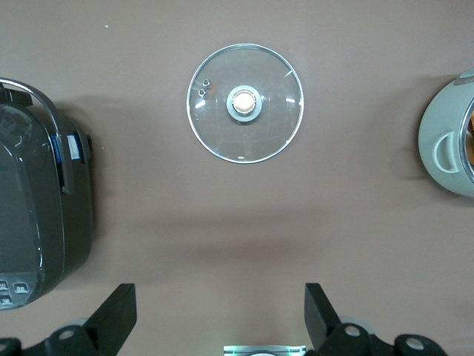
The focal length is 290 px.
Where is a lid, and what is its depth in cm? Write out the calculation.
Location: (246, 92)
Endpoints: (245, 44), (245, 162)
Span in the image = 162 - 44 = 118 px
Actual span ≈ 23.9 cm
Distance = focal length · actual span / span in the image = 290 · 23.9 / 118 = 58.7 cm
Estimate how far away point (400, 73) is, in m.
0.578
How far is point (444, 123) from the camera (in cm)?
50.0
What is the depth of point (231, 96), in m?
0.572
